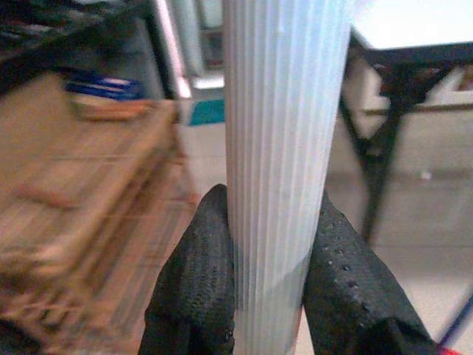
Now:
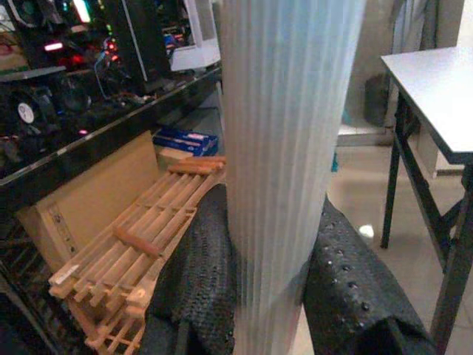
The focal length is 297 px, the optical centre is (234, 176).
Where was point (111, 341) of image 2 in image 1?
[33, 310]
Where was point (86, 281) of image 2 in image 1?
out of view
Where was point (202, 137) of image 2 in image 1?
[124, 82]
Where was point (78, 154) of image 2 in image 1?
out of view
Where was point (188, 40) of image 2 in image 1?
out of view
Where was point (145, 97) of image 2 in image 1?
[44, 28]
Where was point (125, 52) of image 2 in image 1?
out of view
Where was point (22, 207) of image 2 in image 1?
out of view
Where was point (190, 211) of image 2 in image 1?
[113, 159]
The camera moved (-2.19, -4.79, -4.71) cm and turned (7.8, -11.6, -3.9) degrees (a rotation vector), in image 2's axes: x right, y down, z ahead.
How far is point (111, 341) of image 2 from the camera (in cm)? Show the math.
Same point in image 1: (33, 310)
Lens distortion: small
Corrected for the turn = (33, 310) rotated by (-7.8, 11.6, 3.9) degrees = (92, 332)
Disparity in x = 92 - 111 = -19 px
Pixels from centre = 92 - 234 = -142 px
Depth = (focal length * move right - pixels from centre * move ahead) / disparity = (297 * (-2.19) - (-142) * (-4.71)) / (-19) = (-650.43 - 668.82) / (-19) = -1319.25 / (-19) = 69.4 cm
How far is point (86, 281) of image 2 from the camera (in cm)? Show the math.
Same point in image 1: out of view, so can't triangulate
Estimated depth ≈ 61.1 cm
